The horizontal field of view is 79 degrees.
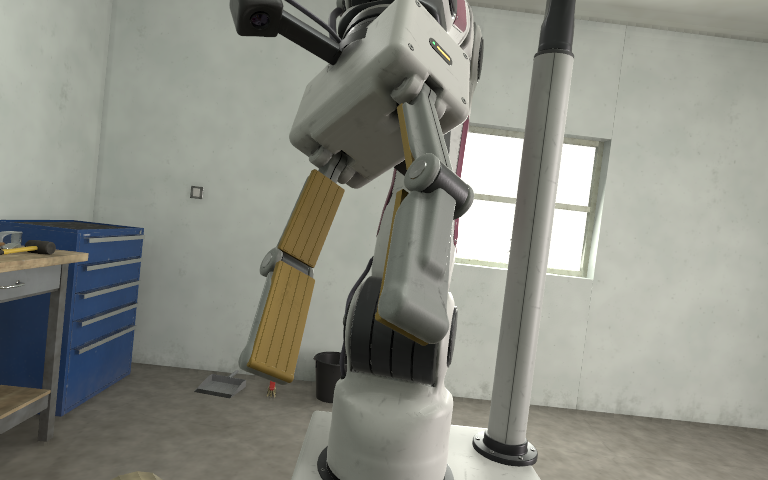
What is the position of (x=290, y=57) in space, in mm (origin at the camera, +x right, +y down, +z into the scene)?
(-648, -1264, 3222)

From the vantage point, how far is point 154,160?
3.232m

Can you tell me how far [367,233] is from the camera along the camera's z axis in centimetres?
328.1

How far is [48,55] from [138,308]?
166.3 cm

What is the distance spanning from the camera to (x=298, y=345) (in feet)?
0.759

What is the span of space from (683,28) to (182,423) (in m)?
4.045

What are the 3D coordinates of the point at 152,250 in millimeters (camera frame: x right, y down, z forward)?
(-1620, 73, 3256)

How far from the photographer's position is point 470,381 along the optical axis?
10.948 feet

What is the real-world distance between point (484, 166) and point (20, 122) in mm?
2849

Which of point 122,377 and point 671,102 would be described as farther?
point 671,102

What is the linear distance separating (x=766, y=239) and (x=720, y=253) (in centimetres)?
34.7

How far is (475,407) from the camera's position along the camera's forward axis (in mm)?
3178

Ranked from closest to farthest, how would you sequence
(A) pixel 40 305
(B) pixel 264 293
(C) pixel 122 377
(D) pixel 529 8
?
(B) pixel 264 293
(A) pixel 40 305
(C) pixel 122 377
(D) pixel 529 8

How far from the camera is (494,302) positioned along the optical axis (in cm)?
331.8

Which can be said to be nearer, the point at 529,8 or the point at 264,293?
the point at 264,293

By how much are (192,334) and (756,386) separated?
13.382 feet

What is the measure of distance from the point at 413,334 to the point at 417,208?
47 millimetres

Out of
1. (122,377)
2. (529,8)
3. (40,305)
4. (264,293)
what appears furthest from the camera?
(529,8)

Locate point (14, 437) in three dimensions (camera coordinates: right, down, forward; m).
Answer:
(-1.711, 0.915, 2.155)

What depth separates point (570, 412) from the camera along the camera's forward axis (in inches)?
129.50

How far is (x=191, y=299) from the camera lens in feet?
10.743

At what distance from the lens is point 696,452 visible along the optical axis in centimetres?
285.5

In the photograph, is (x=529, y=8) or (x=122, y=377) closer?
(x=122, y=377)
